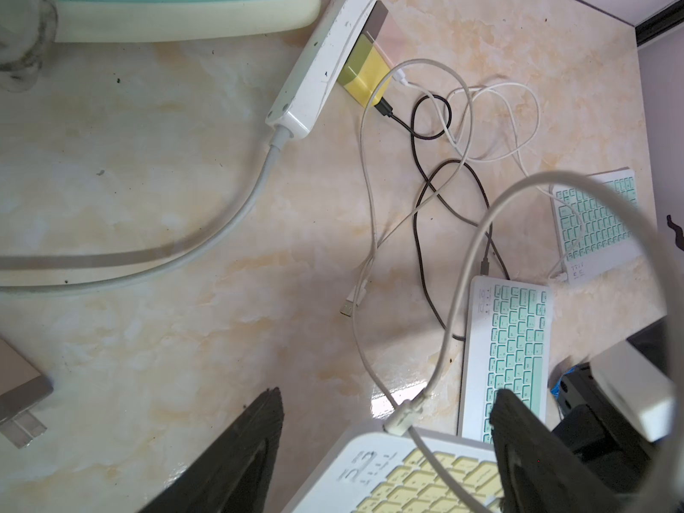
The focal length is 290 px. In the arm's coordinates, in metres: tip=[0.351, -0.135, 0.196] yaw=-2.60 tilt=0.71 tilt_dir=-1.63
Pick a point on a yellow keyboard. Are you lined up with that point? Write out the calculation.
Yellow keyboard: pixel (412, 490)
Going straight down, the gripper lands at: (295, 325)
Error right in the image ≈ 0.043 m
Error up in the image ≈ -0.068 m
Image right, in the arm's axes = (cos(yaw), sin(yaw)) = (cos(-2.60), sin(-2.60)) = (-0.857, -0.516)
Image up, in the arm's axes = (-sin(yaw), cos(yaw)) = (0.516, -0.857)
Move = error right × image right + error up × image up = 0.043 × (-0.857, -0.516) + (-0.068) × (0.516, -0.857) = (-0.072, 0.036) m
Target = tip + move = (0.351, -0.135) + (-0.072, 0.036) = (0.279, -0.099) m
Length of the move = √((-0.072)² + 0.036²) = 0.080 m
Lined up (within 0.02 m)? 0.080 ≥ 0.02, so no
